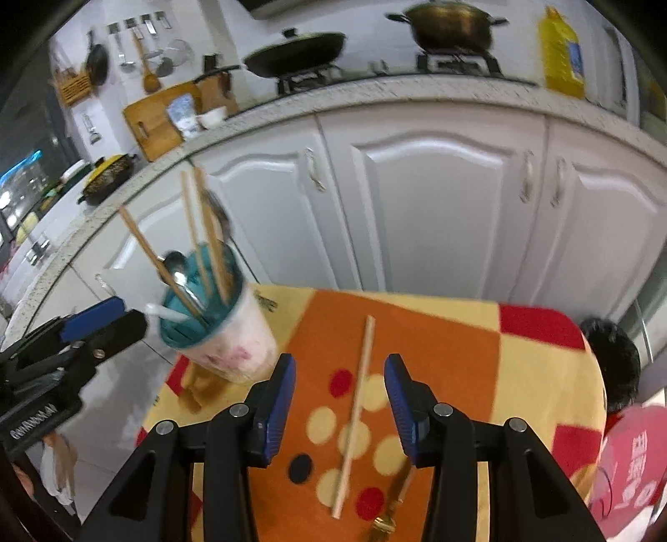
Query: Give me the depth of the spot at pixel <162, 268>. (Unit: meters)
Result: About 0.231 meters.
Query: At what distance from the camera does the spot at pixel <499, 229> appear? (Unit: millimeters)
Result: That's 461 millimeters.
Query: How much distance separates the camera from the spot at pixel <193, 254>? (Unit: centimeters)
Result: Roughly 27.5 centimeters.
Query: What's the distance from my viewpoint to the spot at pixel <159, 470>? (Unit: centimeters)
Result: I'd estimate 4.8 centimeters.
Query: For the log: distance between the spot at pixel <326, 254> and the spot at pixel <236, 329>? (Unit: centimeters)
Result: I'd say 53.6 centimeters.
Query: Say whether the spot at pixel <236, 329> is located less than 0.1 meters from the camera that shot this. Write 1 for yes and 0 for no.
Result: 0
